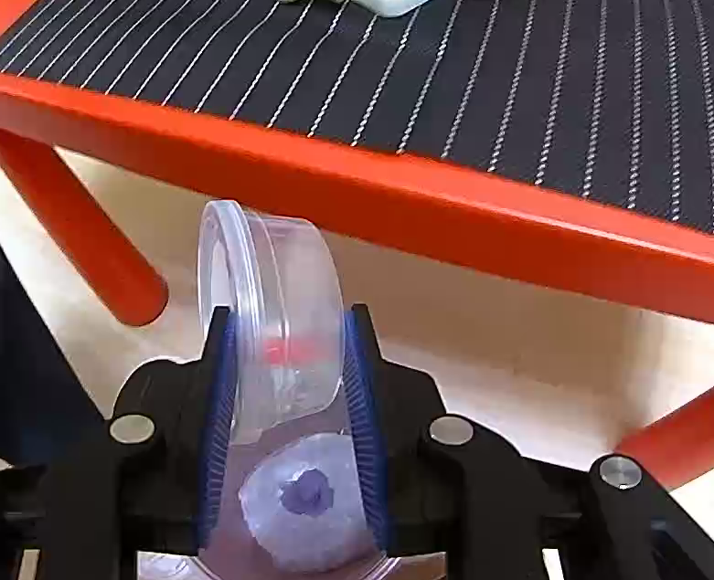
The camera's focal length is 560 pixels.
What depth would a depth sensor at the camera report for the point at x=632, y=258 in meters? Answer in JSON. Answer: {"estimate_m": 0.206}
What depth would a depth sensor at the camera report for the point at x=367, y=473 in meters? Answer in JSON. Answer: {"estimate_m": 0.086}
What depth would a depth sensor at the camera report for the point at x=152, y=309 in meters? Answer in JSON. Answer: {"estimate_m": 0.719}
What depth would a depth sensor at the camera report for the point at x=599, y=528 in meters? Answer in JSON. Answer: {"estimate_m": 0.068}
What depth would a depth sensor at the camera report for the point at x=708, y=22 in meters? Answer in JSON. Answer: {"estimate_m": 0.253}
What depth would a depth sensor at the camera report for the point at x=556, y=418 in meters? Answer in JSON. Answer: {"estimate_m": 0.632}
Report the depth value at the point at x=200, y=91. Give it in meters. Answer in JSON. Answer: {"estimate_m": 0.257}
